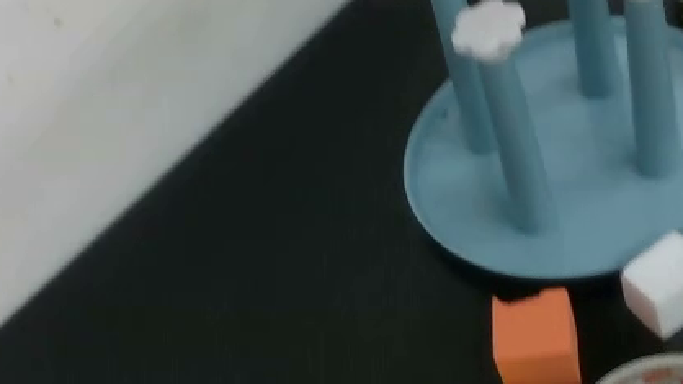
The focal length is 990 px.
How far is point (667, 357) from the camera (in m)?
0.47
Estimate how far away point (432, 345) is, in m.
0.53
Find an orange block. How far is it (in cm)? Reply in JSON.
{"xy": [535, 330], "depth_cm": 48.4}
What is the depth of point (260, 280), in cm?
59.5
